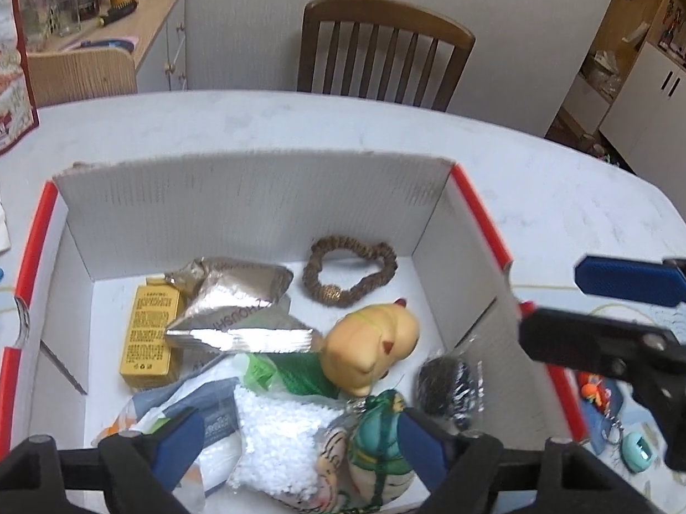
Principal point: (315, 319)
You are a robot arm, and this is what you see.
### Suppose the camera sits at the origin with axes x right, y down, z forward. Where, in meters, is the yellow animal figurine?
[0.048, 0.009, 0.255]

